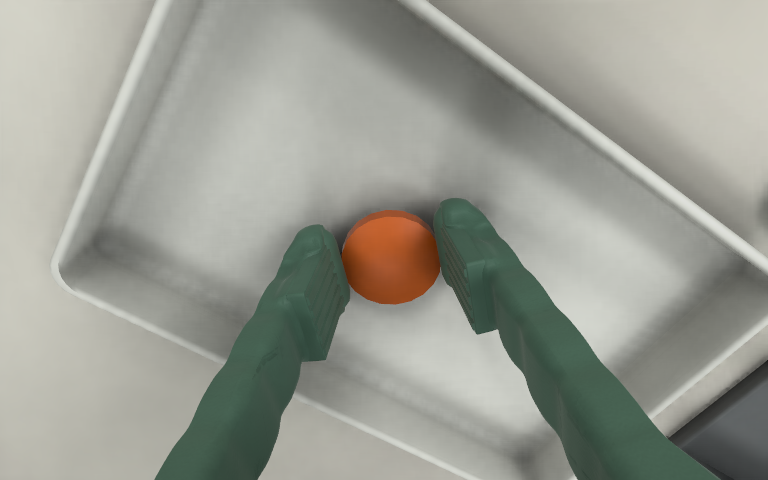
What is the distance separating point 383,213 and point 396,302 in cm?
3.5

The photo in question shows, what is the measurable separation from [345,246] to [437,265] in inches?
1.32

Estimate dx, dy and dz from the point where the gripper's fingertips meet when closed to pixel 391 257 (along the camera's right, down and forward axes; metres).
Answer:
(0.000, 0.001, -0.007)

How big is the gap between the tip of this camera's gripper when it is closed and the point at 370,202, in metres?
0.020

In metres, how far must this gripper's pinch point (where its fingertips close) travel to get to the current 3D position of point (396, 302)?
0.019

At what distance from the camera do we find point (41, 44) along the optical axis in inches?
6.23

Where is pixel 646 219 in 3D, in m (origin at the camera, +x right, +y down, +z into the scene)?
(0.099, -0.008, 0.183)

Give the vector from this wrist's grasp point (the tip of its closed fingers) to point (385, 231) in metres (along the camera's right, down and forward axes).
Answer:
(-0.002, -0.008, -0.010)

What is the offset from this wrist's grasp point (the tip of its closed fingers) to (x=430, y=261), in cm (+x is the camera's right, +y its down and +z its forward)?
(1.4, 0.2, -0.4)

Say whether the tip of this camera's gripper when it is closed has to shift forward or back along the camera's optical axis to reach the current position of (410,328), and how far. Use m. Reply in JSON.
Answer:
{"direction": "forward", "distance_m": 0.028}

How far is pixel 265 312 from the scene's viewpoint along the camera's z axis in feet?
0.455

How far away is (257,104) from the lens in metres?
0.164

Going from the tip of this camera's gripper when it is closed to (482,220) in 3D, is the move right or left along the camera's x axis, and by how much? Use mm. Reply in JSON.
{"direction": "right", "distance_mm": 29}

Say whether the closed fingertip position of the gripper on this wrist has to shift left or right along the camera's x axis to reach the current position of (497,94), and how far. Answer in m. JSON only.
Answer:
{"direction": "right", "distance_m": 0.036}

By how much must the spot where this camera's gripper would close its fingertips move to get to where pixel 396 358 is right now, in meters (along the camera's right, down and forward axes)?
(0.003, 0.046, 0.035)

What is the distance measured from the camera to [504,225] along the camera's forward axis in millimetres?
184

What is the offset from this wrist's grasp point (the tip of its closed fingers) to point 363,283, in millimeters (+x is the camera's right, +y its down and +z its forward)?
(-10, 11, -1)

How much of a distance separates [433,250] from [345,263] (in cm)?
3.2

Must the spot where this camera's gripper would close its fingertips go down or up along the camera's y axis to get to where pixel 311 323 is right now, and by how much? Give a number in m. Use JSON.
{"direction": "down", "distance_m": 0.019}

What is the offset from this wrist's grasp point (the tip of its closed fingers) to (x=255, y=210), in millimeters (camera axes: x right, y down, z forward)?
(-50, -16, 4)
